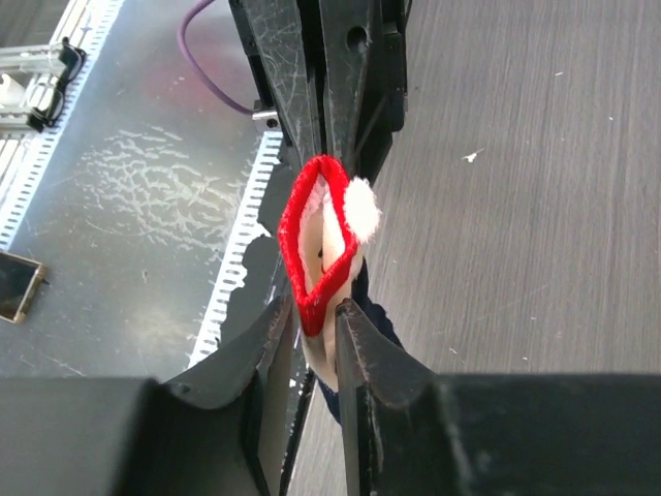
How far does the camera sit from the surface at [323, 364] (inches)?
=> Maybe 5.8 in.
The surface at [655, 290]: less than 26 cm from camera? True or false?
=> False.
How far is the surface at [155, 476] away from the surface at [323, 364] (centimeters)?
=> That's roughly 11.2 cm.
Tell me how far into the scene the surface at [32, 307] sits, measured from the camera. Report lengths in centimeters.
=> Its depth is about 54.5 cm.
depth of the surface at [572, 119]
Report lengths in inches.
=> About 16.9 in.
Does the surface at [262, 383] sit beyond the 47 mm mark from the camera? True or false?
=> True.
